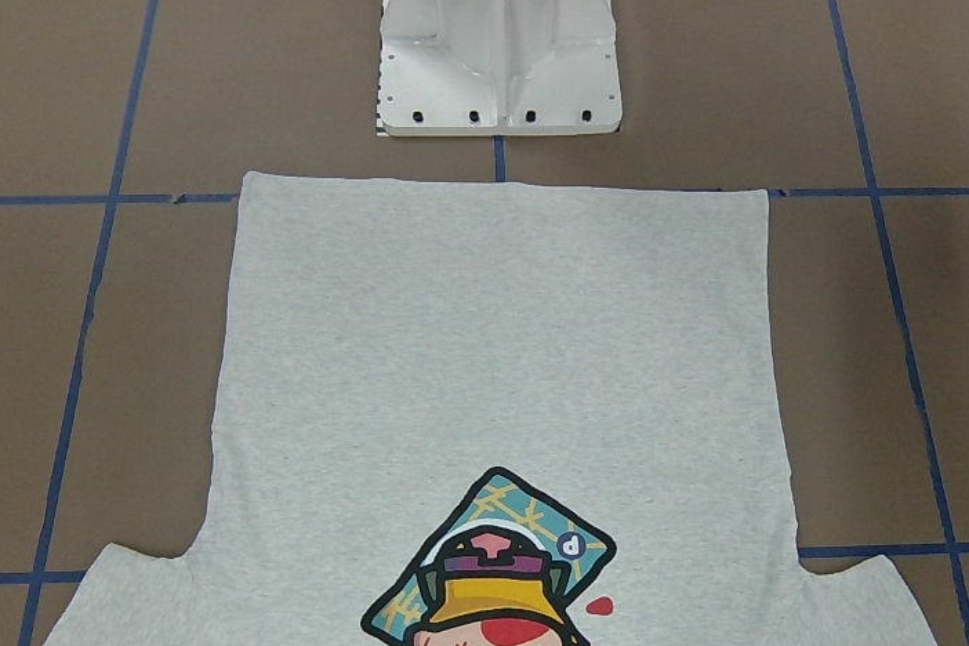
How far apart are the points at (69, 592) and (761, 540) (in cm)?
59.3
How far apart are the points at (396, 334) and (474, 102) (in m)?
0.293
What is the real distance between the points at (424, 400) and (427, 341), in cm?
6.4
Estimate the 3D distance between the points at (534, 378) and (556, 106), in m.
0.329
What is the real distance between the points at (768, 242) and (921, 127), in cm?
25.1
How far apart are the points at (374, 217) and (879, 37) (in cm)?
63.1
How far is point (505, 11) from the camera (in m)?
0.951
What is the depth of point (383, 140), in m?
1.020
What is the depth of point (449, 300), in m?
0.939
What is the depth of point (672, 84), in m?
1.074
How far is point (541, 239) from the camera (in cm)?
97.2
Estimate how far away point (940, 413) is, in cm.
91.8
